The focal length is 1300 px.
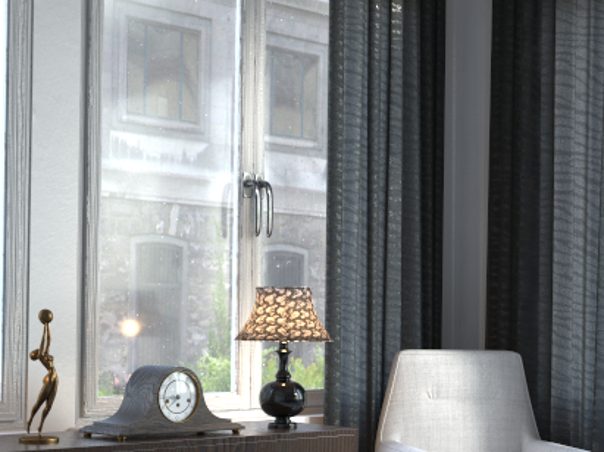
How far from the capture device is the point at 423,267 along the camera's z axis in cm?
440

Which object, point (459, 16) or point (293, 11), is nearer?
point (293, 11)

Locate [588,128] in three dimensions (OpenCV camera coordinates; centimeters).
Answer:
(92, -31, 422)

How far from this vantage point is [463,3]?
4810 millimetres

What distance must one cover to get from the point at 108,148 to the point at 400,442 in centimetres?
132

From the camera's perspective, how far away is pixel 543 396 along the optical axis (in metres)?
4.33

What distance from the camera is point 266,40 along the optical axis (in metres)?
4.18

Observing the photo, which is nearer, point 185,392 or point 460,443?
point 185,392

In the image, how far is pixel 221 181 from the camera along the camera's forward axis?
4.03 metres

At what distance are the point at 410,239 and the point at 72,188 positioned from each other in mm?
1234

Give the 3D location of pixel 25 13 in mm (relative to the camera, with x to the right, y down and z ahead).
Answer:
(-747, -572, 3573)

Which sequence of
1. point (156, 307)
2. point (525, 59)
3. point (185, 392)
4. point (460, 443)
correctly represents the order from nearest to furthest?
point (185, 392) → point (156, 307) → point (460, 443) → point (525, 59)

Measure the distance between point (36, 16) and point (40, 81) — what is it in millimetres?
174

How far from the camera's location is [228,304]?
4.03 meters

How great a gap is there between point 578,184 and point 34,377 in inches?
73.6

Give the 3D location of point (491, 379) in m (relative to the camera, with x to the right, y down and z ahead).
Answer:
(0.62, 0.50, 4.23)

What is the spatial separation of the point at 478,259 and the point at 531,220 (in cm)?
35

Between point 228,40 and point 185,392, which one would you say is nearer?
point 185,392

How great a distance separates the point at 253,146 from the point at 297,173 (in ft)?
0.74

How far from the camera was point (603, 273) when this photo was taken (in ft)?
13.5

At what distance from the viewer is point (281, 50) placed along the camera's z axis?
4224mm

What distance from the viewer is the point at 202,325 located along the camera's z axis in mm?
3952

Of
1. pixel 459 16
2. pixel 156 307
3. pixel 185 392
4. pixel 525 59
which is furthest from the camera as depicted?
pixel 459 16
